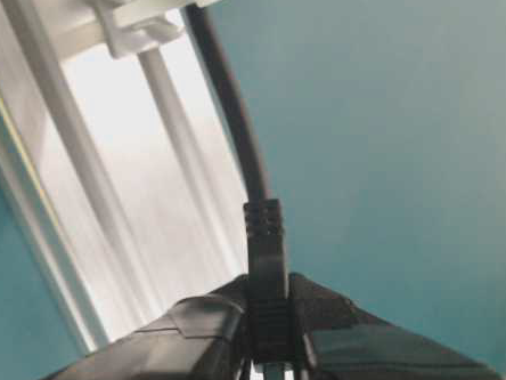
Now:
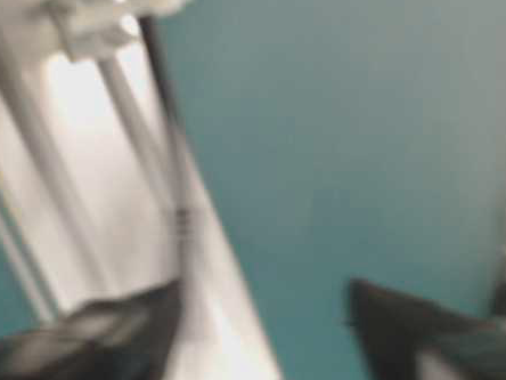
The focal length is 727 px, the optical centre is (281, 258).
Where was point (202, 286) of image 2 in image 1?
hidden
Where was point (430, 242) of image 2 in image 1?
[473, 250]
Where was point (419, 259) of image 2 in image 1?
[462, 268]
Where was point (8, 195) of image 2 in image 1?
[45, 201]
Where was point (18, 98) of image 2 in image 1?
[57, 96]
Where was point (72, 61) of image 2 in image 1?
[114, 55]
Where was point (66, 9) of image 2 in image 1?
[110, 0]
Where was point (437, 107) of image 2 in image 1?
[482, 108]
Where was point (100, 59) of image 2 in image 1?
[144, 55]
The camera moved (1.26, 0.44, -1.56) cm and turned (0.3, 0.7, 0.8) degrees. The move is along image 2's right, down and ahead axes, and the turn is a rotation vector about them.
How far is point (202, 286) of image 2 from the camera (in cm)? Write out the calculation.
Match in image 1: hidden, so can't triangulate
Estimated depth ≈ 23.8 cm
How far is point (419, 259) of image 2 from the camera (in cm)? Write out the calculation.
Match in image 1: (462, 268)
Lens distortion: small
Without the rotation = (462, 268) rotated by (-0.3, -0.7, -0.8) degrees = (453, 269)
Disparity in x = 453 - 419 = 34 px
Pixels from centre = 453 - 281 = 172 px
Depth = (focal length * move right - pixels from centre * move ahead) / disparity = (727 * 1.26 - 172 * (-1.56)) / 34 = (916.02 - (-268.32)) / 34 = 1184.34 / 34 = 34.8 cm
